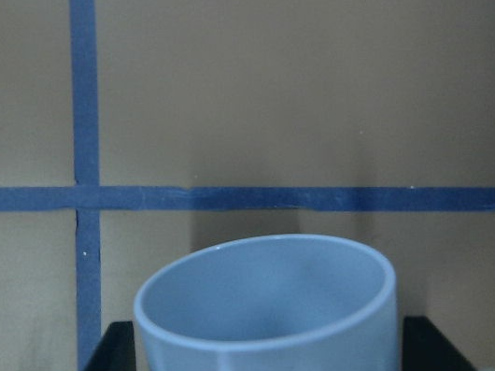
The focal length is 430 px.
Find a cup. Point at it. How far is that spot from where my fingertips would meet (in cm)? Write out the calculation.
Where the fingertips would meet: pixel (265, 328), depth: about 16.0 cm
Cup: pixel (266, 315), depth: about 16.7 cm
Ahead = object depth - fingertip depth = 16.7 - 16.0 = 0.7 cm
Right of the fingertips: about 0.1 cm
Down from the fingertips: about -0.3 cm
Straight-line distance = sqrt(ahead^2 + right^2 + down^2) = sqrt(0.7^2 + 0.1^2 + (-0.3)^2) = 0.8 cm
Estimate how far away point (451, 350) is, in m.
0.120
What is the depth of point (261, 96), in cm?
17.3
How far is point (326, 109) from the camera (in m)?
0.173
